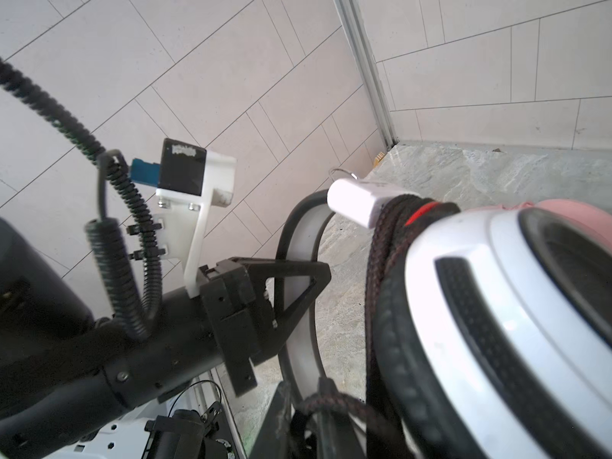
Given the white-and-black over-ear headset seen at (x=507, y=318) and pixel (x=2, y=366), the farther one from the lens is pixel (x=2, y=366).
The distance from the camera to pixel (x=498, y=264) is 6.7 cm.
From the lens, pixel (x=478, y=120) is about 57.4 cm away.
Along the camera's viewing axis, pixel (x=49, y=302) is 10.6 cm out.
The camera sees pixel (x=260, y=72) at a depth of 57.8 cm.
